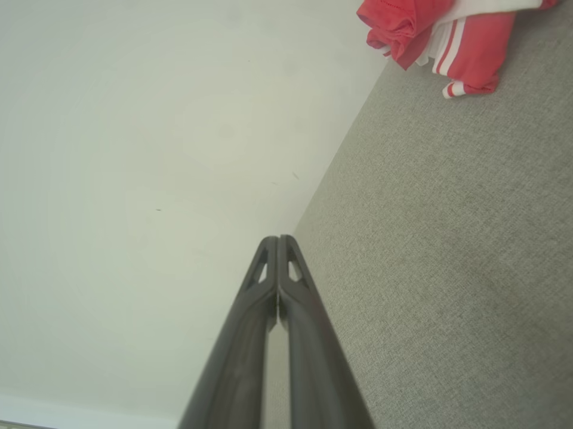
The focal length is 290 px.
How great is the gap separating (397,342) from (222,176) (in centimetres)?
43.6

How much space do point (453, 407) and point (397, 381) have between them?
4.3 centimetres

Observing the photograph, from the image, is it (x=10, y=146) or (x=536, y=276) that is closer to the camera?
(x=536, y=276)

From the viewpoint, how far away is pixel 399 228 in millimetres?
246

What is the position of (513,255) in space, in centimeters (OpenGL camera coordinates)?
(12.4, -2.2, -15.4)

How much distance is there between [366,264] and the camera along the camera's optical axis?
10.59 inches

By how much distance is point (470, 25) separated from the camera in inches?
7.72

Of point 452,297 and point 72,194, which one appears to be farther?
point 72,194

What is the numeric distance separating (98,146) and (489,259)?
0.565 metres

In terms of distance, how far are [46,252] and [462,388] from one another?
27.50 inches

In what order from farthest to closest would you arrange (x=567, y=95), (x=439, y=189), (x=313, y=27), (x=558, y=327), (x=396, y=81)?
(x=313, y=27), (x=396, y=81), (x=439, y=189), (x=567, y=95), (x=558, y=327)

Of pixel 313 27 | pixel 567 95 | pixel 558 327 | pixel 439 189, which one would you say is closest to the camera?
pixel 558 327

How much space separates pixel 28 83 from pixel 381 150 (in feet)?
1.732

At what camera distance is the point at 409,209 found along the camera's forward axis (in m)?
0.243

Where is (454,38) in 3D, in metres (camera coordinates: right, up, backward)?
(0.117, 0.123, -0.207)

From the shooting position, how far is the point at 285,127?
1.755 feet

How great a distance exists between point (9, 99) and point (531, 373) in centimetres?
68.2

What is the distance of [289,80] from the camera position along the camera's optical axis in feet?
1.656

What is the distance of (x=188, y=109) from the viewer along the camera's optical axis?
50.0 centimetres

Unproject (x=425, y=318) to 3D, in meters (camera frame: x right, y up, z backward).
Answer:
(0.093, -0.070, -0.189)

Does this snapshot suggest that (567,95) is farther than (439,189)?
No

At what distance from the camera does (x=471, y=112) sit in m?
0.220

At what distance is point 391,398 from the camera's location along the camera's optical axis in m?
0.190
